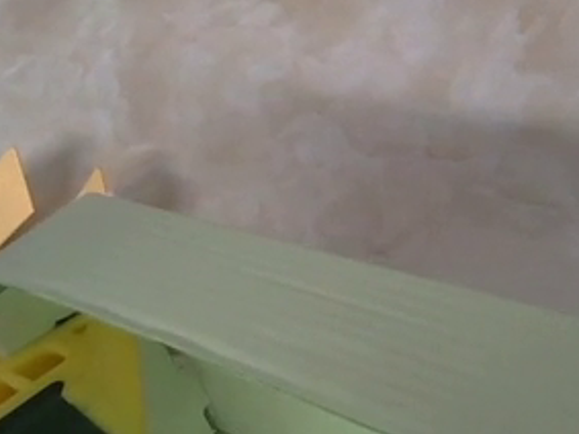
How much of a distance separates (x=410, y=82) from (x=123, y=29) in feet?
0.569

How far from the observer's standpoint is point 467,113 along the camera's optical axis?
0.314 metres

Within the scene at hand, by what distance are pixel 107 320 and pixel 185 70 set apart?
0.792 ft

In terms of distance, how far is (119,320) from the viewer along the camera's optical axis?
0.172 meters

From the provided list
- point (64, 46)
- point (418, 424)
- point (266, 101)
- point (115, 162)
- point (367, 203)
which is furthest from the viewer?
point (64, 46)

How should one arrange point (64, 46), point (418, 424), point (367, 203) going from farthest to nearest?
point (64, 46) → point (367, 203) → point (418, 424)

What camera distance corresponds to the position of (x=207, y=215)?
0.352m

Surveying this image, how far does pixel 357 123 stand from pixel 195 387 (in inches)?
5.09

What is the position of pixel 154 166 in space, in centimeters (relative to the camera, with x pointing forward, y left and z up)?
(37.9, 6.1, 2.3)

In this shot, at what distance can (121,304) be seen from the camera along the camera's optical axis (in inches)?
6.82

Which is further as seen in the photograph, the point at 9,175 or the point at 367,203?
the point at 9,175

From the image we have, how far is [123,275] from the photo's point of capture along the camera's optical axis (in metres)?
0.181

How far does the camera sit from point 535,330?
144 mm

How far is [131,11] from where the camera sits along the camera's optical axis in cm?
43.5

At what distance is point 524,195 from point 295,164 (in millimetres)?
100

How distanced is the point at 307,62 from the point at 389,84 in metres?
0.045

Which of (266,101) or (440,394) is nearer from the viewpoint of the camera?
(440,394)

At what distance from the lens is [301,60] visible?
0.366 m

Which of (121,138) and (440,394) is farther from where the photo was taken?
(121,138)

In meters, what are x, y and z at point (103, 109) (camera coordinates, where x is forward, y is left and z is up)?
(0.412, 0.091, 0.054)

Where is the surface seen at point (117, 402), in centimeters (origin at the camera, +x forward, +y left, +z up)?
(20.4, 4.1, -4.5)

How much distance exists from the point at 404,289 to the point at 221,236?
0.047 meters

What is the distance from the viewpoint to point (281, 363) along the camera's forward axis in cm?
15.1
